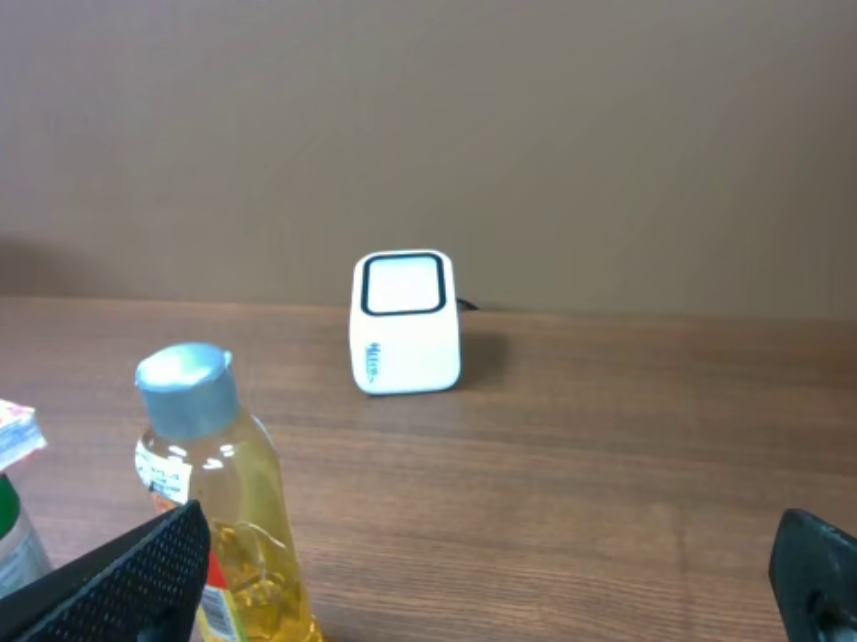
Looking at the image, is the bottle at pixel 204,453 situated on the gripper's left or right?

In the photo, the bottle at pixel 204,453 is found to the left of the gripper.

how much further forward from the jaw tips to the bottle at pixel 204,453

The bottle at pixel 204,453 lies ahead of the gripper tips, along the gripper axis, by 9.6 centimeters.

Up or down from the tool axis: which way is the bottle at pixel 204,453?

In the gripper's own frame, pointing straight at the bottle at pixel 204,453 requires the gripper to move down.

